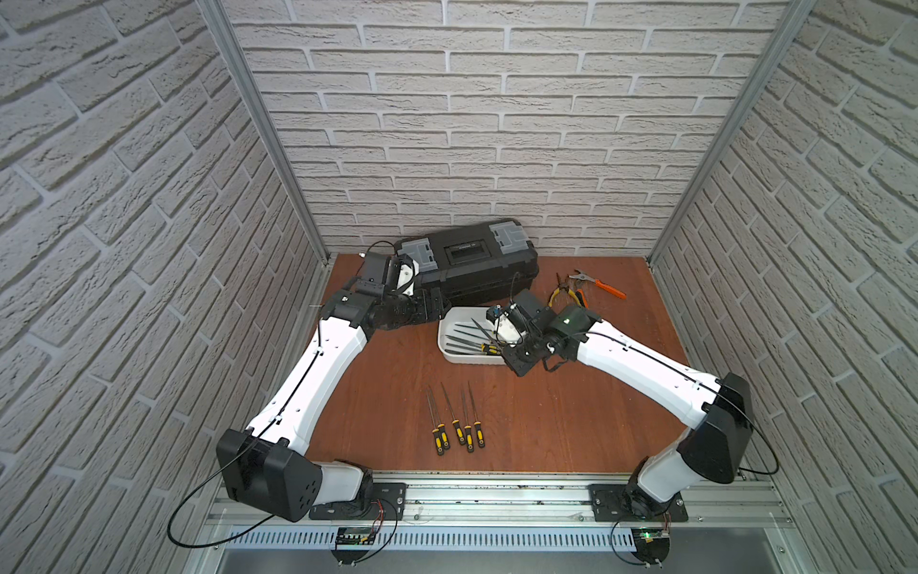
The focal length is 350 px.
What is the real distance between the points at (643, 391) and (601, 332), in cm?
9.9
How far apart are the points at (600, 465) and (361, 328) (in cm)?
65.8
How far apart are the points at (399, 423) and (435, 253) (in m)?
0.462
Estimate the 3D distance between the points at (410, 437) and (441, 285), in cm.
39.3
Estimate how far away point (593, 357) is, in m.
0.521
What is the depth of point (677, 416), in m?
0.475
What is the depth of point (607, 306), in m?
1.101
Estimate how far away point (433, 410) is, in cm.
88.5
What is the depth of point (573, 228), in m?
1.185
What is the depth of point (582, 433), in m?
0.855
